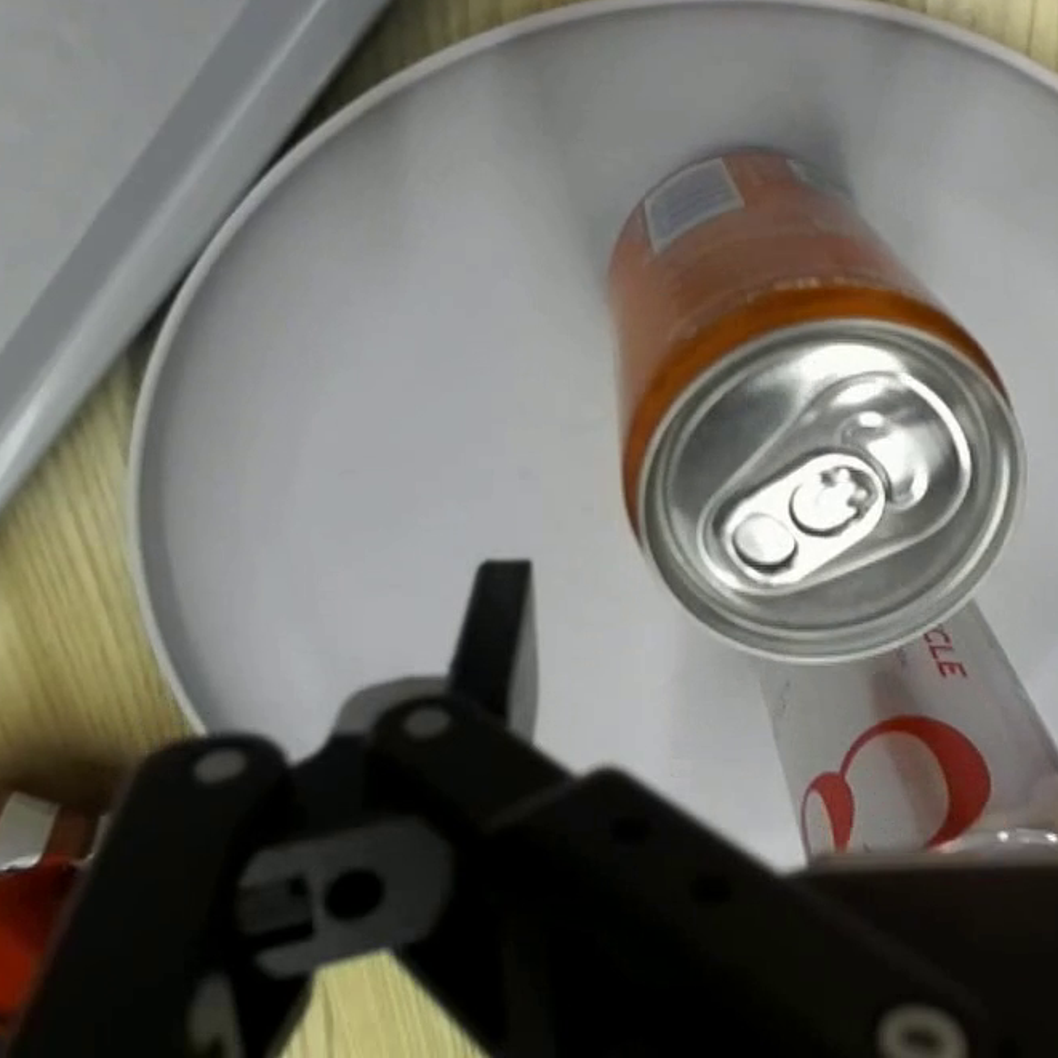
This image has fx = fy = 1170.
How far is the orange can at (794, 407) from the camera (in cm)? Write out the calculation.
Real size ≈ 5.2 cm
Opposite edges: (639, 545), (925, 291)
Apparent size = √((925 - 639)² + (545 - 291)²) = 383 px
Distance = focal length · real size / apparent size = 1170 · 5.2 / 383 = 15.9 cm
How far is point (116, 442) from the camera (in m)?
0.271
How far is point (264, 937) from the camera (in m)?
0.100
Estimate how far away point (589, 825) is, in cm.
9.0
